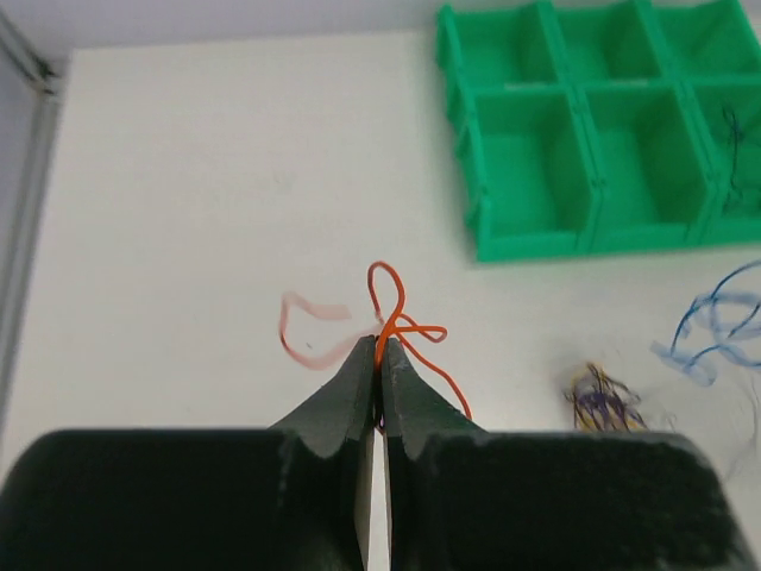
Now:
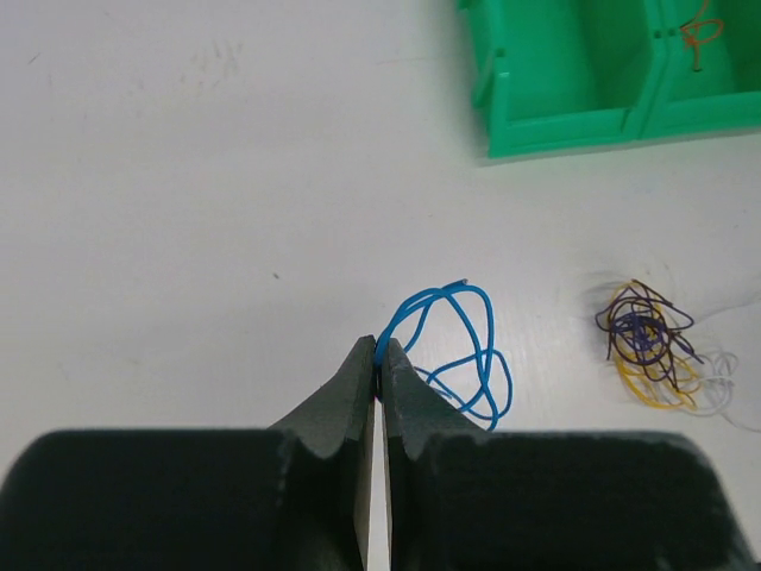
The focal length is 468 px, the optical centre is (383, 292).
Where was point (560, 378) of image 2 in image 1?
hidden
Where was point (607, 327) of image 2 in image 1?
[572, 399]
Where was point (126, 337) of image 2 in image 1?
[180, 388]
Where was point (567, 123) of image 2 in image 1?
[535, 240]
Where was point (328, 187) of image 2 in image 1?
[353, 279]
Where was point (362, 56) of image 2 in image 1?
[383, 186]
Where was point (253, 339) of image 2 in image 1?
[285, 395]
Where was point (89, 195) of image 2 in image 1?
[165, 275]
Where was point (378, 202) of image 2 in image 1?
[391, 293]
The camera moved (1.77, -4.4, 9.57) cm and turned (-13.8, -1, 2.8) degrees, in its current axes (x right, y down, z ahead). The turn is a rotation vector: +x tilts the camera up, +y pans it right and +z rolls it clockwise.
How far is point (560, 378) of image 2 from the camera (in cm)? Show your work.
In image 1: hidden, so can't triangulate
Depth by eye ≈ 36.9 cm
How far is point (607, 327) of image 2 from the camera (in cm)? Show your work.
In image 1: (572, 399)
Lens distortion: small
Without the rotation = (572, 399) rotated by (13.8, 1, -2.8) degrees = (579, 276)
Parallax in y = 276 - 327 = -51 px
Pixels from centre = 276 - 292 = -16 px
Depth = (focal length · move down - pixels from centre · move ahead) / parallax = (468 · (-4.4) - (-16) · 9.57) / (-51) = (-2059.2 - (-153.12)) / (-51) = -1906.08 / (-51) = 37.4 cm
